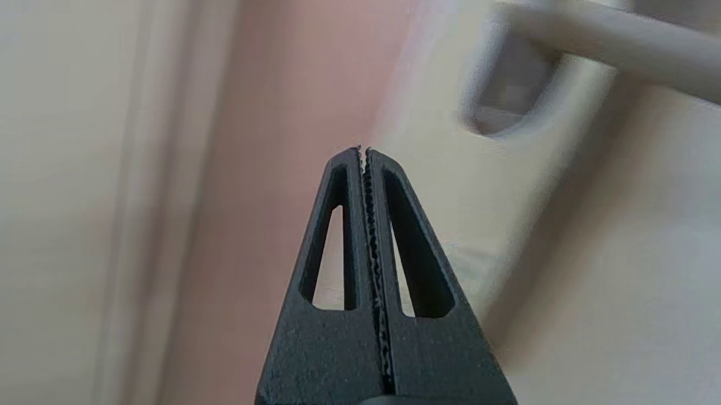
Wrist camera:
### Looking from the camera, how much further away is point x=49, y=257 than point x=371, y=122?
About 10.4 cm.

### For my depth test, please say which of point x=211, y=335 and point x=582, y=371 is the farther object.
Point x=211, y=335 is more distant.

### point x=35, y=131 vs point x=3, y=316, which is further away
Point x=3, y=316 is further away.

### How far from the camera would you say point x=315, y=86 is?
40.1 cm from the camera.

